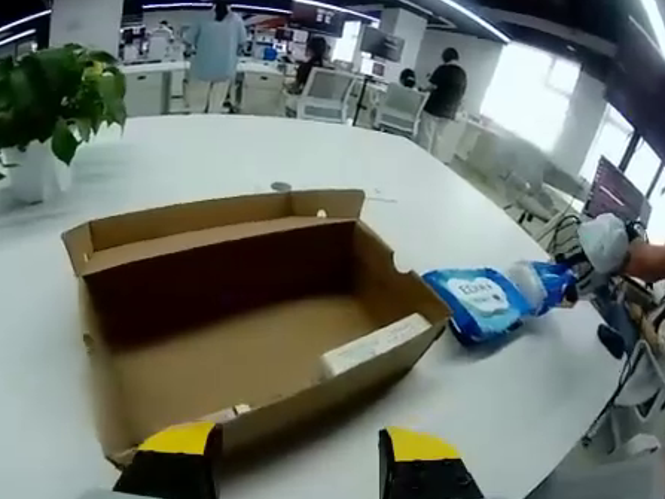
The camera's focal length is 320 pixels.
How far into the scene is the brown cardboard shoe box located at (x=243, y=304), counting from the camera (feet)? Format: JSON
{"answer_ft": 1.1}
How far into the scene is point (x=537, y=380), counting from the camera (feet)? Format: JSON
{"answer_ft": 1.1}
How far into the scene is the small white carton located at (x=375, y=344), counting from the camera (feet)? Format: JSON
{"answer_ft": 0.8}
How far into the scene is point (x=342, y=52), counting from the camera (feet)? Format: JSON
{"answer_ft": 13.4}
How far into the scene is point (x=152, y=37), counting from the camera (feet)? Format: JSON
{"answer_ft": 11.8}
How far into the scene is point (x=500, y=69), counting from the camera (feet)? Format: JSON
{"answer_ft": 12.5}
distance camera point (x=243, y=167)
Answer in feet. Format: JSON
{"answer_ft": 2.0}
